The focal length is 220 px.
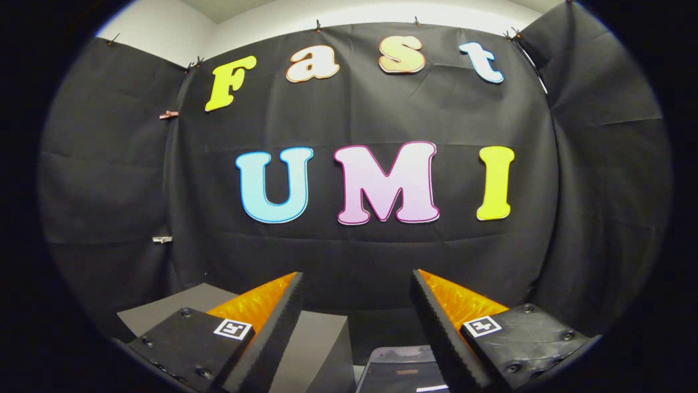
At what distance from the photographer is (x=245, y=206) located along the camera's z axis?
80.1cm

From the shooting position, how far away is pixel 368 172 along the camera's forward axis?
74.9cm

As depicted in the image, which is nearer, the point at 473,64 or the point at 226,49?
the point at 473,64

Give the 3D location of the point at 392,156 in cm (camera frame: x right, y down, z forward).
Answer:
(14.9, -15.8, 73.9)

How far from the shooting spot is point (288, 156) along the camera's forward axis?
0.781 m

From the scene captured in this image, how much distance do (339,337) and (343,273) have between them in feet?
1.568

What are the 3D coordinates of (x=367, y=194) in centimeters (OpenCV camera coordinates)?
(6.3, -0.9, 75.0)

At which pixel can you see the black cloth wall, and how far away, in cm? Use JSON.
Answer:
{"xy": [360, 253], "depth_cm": 75.7}

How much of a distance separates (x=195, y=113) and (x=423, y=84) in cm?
107.7

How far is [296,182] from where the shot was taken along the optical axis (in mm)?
779

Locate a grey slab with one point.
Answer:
(316, 357)

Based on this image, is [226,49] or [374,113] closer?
[374,113]

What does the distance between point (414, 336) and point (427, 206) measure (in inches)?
26.22

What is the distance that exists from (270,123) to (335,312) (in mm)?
906

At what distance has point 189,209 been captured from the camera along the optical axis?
839 mm

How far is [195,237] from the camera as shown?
0.840m

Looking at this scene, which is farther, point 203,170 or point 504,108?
point 203,170

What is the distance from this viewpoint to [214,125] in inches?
32.02

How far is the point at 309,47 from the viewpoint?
0.765 m
